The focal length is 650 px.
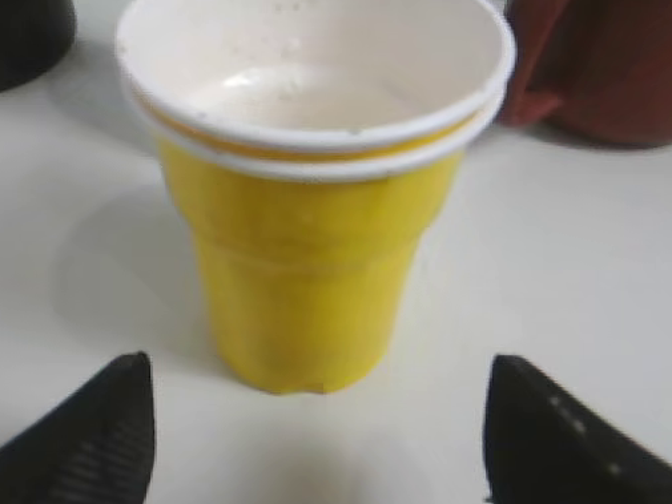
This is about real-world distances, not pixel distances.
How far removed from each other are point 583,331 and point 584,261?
2.8 centimetres

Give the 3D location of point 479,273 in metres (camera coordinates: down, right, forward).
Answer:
(0.006, 0.040, 0.188)

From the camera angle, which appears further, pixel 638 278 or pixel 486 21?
pixel 638 278

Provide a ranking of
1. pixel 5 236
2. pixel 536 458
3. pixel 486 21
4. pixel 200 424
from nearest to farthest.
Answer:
pixel 536 458 → pixel 486 21 → pixel 200 424 → pixel 5 236

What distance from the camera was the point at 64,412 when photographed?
0.297 ft

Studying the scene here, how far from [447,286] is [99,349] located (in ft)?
0.306

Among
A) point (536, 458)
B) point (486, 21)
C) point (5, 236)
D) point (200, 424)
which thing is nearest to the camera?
point (536, 458)

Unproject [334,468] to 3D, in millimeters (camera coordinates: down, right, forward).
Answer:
(46, 0, 142)

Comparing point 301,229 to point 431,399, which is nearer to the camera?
point 301,229

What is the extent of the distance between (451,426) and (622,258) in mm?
81

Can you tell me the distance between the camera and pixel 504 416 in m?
0.107

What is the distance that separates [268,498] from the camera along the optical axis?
0.137 m

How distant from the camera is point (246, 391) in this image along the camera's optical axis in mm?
155

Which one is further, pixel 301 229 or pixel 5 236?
pixel 5 236

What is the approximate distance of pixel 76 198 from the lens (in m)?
0.202

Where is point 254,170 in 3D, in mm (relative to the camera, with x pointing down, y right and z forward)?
(-12, -12, 99)

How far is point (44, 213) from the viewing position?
0.196 meters

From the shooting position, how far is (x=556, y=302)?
18.1 cm

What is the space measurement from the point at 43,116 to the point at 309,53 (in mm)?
131

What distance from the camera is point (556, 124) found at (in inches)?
9.63

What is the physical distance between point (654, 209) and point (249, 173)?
6.34 inches

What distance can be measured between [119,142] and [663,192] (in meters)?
0.183

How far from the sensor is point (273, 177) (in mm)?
99
